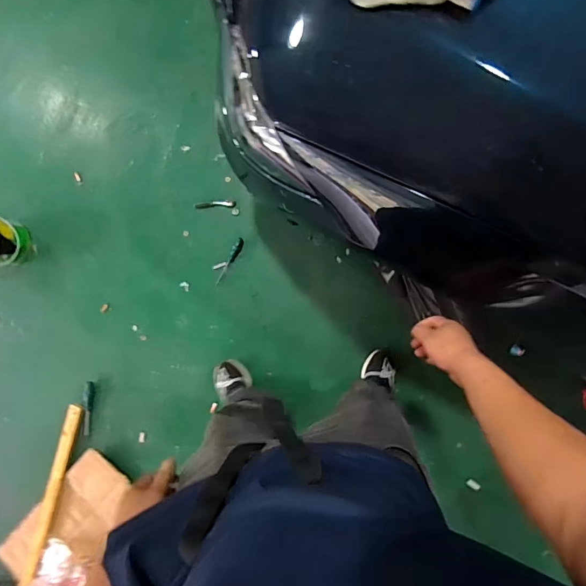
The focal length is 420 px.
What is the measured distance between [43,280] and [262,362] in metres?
0.868

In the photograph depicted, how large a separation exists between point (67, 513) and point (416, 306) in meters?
1.367

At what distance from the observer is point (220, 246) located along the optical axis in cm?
146.2

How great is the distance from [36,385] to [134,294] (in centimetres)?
52.6

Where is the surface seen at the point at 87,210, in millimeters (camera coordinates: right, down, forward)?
(-748, -304, 1542)

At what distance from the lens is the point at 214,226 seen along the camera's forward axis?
1457 mm

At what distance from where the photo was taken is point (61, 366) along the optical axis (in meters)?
1.603

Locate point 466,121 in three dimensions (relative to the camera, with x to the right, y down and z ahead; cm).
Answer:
(24.5, -24.2, 56.4)

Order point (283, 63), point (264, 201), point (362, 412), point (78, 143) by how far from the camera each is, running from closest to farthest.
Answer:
1. point (362, 412)
2. point (283, 63)
3. point (264, 201)
4. point (78, 143)

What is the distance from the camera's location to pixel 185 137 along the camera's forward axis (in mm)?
1479

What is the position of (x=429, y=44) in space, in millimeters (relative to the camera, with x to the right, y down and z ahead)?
(194, -353, 564)

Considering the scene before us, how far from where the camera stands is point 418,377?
1.335 metres

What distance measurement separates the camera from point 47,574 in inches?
58.01

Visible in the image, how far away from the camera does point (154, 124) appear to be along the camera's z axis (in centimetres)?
148.3

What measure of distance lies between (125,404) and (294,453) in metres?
1.222

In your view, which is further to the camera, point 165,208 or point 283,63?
point 165,208

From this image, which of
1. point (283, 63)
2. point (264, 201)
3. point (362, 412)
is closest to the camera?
point (362, 412)

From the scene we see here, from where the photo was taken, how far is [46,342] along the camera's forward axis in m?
1.606

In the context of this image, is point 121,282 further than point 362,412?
Yes

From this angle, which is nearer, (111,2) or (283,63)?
(283,63)

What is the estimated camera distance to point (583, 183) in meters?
0.492

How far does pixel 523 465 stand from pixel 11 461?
178.2 cm

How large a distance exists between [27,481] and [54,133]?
1.290m
